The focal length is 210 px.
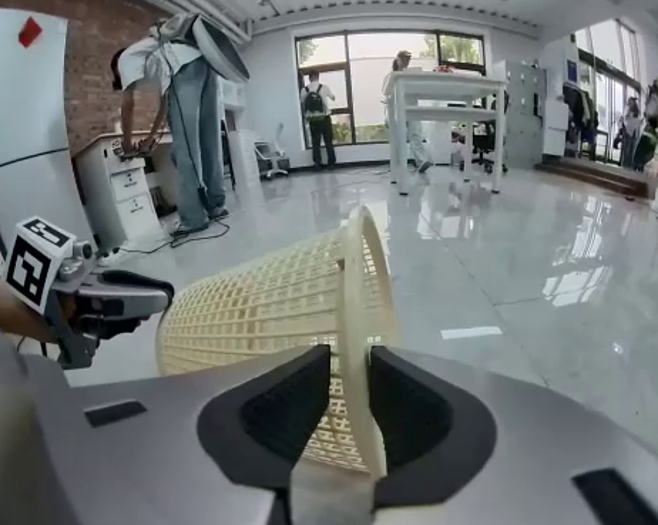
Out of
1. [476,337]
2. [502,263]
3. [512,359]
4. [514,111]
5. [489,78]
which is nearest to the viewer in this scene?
[512,359]

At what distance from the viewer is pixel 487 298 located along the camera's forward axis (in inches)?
16.09

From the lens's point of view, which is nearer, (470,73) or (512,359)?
(512,359)

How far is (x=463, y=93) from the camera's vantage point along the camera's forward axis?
1.085 m

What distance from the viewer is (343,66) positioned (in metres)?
2.965

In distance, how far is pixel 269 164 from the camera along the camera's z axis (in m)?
3.172

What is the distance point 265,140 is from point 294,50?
1.757 m

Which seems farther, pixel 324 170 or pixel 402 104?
pixel 324 170

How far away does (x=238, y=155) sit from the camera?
8.340 feet

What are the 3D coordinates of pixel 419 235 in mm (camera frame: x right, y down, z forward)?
(332, -98, 743)

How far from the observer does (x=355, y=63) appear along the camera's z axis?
291.9cm

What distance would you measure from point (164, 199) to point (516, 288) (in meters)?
2.775

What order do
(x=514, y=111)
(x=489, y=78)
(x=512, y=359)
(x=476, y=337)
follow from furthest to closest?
1. (x=514, y=111)
2. (x=489, y=78)
3. (x=476, y=337)
4. (x=512, y=359)

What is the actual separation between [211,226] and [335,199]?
795 mm

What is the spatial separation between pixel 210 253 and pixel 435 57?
4644 millimetres

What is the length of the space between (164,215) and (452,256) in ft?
8.099

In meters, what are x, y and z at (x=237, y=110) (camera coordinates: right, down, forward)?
(-1.586, -2.471, 2.970)

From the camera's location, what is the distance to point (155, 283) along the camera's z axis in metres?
0.226

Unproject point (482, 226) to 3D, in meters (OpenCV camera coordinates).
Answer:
(0.625, -0.139, 0.742)

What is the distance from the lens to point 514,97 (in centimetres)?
211.8

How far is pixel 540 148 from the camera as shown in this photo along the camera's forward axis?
2.386 metres

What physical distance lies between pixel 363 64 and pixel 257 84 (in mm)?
1962

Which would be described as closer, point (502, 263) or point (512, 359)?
point (512, 359)
